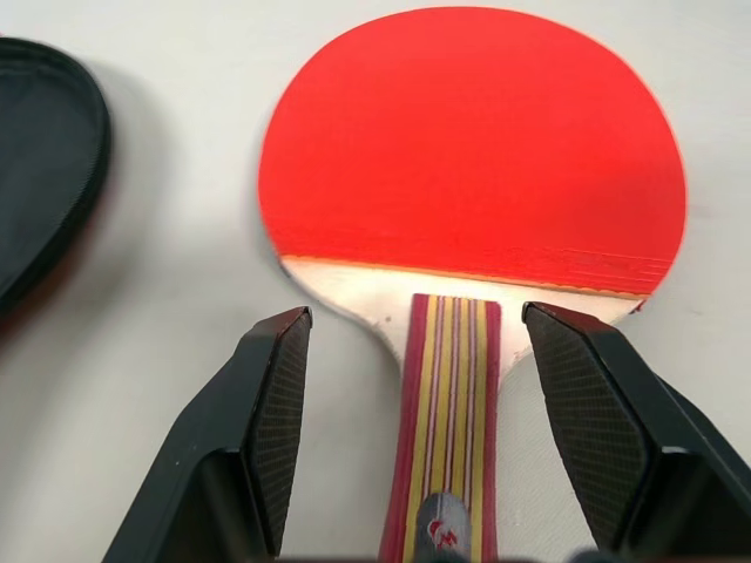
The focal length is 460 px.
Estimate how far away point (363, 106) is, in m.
0.17
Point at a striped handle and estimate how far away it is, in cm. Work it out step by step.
Pixel: (447, 431)
Endpoints: (400, 428), (494, 430)
Apparent size = sqrt((494 - 400)**2 + (430 - 428)**2) = 94 px
Physical size ~ 2.3 cm
Depth = focal length * physical size / apparent size = 460 * 2.3 / 94 = 11.3 cm
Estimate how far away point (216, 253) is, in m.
0.17
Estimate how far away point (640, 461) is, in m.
0.06
